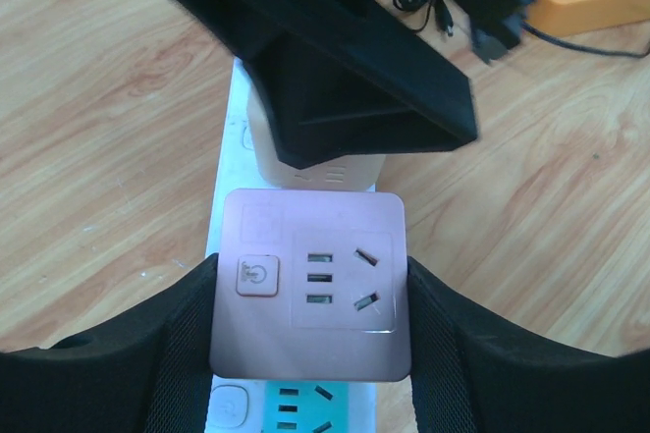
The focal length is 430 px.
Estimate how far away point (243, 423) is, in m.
0.165
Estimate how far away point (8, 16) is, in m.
0.274
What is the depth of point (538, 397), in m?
0.056
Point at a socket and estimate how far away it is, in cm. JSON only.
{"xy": [311, 325], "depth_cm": 12.3}
